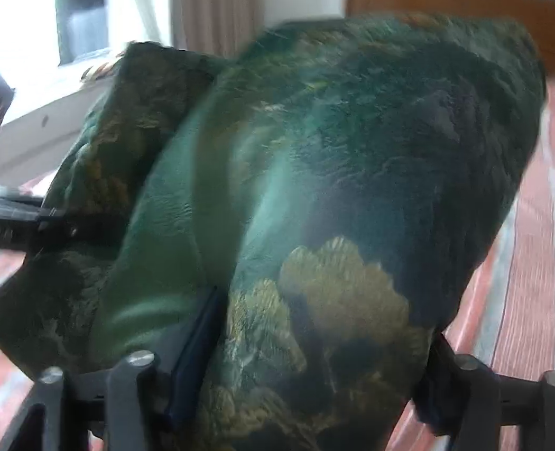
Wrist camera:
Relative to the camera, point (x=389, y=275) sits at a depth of 0.071 m.
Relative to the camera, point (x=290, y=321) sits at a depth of 0.076 m.
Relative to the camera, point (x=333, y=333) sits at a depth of 0.071 m.
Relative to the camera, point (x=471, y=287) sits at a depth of 0.383 m.
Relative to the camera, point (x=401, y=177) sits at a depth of 0.075 m.
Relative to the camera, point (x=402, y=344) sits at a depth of 0.070 m.
